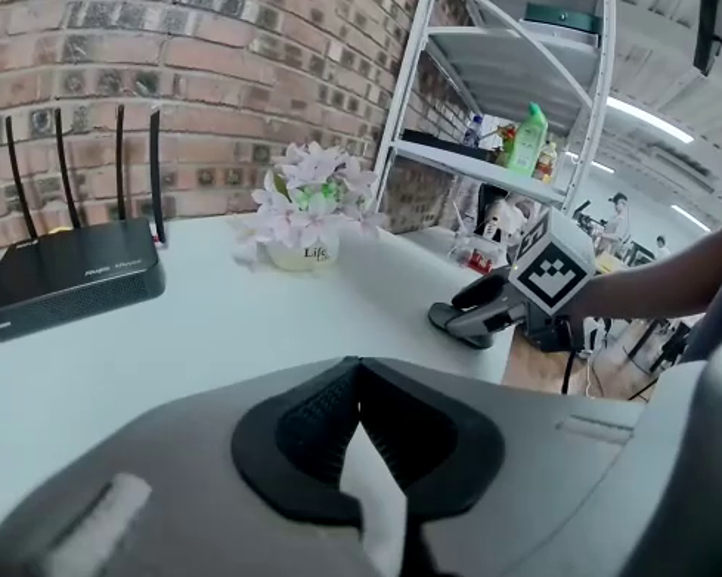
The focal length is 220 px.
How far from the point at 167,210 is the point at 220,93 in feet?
0.871

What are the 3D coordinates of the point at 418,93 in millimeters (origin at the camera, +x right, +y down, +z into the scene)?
(241, -768, 671)

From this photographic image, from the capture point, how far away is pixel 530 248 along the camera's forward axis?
19.5 centimetres

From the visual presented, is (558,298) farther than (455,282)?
No

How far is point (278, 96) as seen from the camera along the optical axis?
371 millimetres

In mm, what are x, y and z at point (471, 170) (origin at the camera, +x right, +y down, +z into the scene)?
(323, -328, 544)

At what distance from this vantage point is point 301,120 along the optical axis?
0.449 meters

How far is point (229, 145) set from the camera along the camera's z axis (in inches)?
14.64

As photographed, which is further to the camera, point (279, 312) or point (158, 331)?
point (279, 312)

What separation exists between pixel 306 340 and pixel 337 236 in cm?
19.6

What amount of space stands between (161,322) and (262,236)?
0.160 m

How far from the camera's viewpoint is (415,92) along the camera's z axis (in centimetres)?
65.4

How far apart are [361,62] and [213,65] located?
418 mm

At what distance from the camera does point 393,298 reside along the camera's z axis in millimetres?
369

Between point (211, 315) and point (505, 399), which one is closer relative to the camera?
point (505, 399)

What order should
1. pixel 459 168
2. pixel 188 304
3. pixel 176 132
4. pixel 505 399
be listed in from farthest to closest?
1. pixel 459 168
2. pixel 176 132
3. pixel 188 304
4. pixel 505 399

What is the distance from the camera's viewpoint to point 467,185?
1.583 m

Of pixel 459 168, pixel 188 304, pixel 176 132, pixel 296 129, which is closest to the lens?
pixel 188 304

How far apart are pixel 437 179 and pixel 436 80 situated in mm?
568

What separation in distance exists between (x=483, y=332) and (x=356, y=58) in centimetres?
73.1

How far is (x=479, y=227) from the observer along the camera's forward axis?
1.768 m

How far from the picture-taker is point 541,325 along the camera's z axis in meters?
0.213

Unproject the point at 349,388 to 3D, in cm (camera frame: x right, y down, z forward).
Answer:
(-0.5, 4.7, 10.3)
